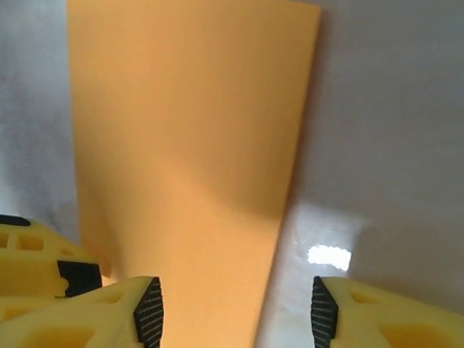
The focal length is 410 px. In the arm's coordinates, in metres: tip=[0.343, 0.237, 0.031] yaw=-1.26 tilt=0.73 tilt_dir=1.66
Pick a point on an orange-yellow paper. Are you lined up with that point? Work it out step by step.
Orange-yellow paper: pixel (191, 72)
Spot straight below the gripper: (288, 257)
Offset right in the image ≈ -0.033 m
Offset up in the image ≈ 0.045 m
Image right, in the arm's axes = (cos(yaw), sin(yaw)) = (cos(-1.26), sin(-1.26)) = (0.306, -0.952)
Image up, in the arm's axes = (-sin(yaw), cos(yaw)) = (0.952, 0.306)
Move = offset right × image right + offset up × image up = -0.033 × (0.306, -0.952) + 0.045 × (0.952, 0.306) = (0.033, 0.045) m
Target = tip + move = (0.343, 0.237) + (0.033, 0.045) = (0.376, 0.282) m
Length of the move = √(0.033² + 0.045²) = 0.056 m
Lined up (within 0.02 m)? 0.056 ≥ 0.02, so no
